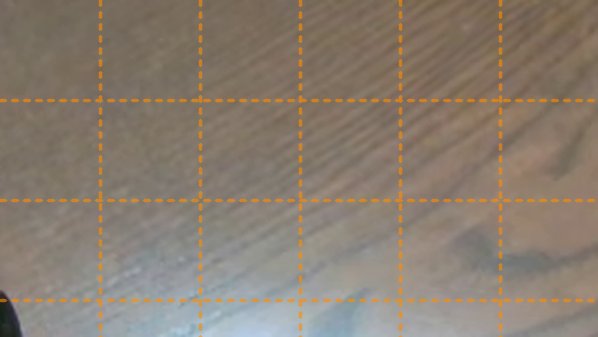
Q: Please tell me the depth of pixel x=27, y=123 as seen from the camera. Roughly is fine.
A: 12in
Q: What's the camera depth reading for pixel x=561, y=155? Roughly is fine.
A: 12in
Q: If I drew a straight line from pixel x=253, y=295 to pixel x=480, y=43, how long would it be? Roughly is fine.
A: 6in
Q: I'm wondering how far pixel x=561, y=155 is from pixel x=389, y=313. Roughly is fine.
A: 4in
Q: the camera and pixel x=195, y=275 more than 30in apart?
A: No
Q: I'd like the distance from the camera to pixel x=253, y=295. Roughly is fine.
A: 12in
